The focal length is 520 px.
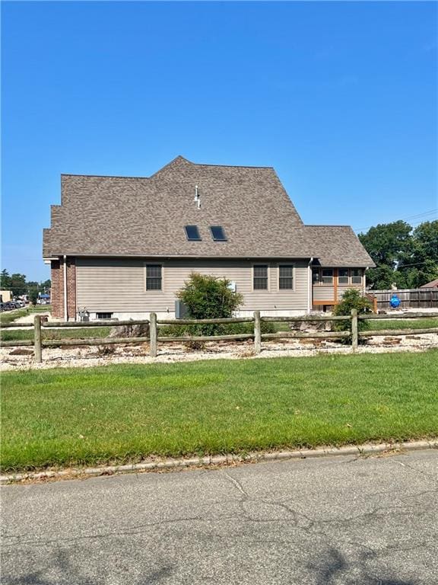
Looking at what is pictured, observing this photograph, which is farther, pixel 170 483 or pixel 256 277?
pixel 256 277

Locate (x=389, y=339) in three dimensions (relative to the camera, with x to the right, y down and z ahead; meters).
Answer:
(5.35, 1.47, 16.44)

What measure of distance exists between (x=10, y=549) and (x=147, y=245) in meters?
22.7

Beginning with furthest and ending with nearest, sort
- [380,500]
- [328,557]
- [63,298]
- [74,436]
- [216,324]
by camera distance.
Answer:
[63,298] > [216,324] > [74,436] > [380,500] > [328,557]

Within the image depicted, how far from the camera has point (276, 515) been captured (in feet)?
13.8

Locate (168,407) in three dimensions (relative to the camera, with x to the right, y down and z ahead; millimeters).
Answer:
(-708, 1613, 7344)

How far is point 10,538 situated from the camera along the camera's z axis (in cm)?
381

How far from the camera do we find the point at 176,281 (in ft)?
86.8

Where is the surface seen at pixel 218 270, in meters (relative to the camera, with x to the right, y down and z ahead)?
(-0.02, -1.11, 26.89)

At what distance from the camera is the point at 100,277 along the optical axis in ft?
83.0

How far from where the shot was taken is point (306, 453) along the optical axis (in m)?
5.70

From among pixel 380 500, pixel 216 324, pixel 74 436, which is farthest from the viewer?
pixel 216 324

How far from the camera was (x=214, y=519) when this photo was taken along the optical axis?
13.5 feet

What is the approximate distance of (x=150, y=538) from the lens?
3795 millimetres

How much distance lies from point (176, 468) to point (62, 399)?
327 cm

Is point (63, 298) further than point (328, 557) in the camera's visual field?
Yes

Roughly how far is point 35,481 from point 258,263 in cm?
2313

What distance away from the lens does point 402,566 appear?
11.1 feet

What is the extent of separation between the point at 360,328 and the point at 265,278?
41.2ft

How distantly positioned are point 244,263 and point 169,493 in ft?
75.3

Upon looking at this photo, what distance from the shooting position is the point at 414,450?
19.4ft

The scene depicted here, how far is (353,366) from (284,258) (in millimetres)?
16620
